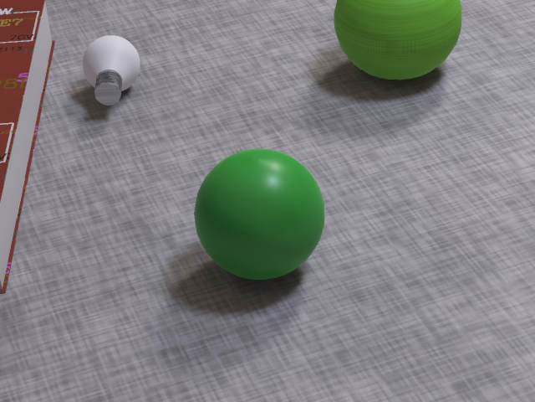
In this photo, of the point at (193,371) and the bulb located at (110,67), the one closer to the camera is the point at (193,371).
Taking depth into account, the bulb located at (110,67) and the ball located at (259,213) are 19.0 cm apart.
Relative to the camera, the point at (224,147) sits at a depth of 70.7 cm.
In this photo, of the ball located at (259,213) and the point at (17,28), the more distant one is the point at (17,28).
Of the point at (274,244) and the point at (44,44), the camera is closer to the point at (274,244).
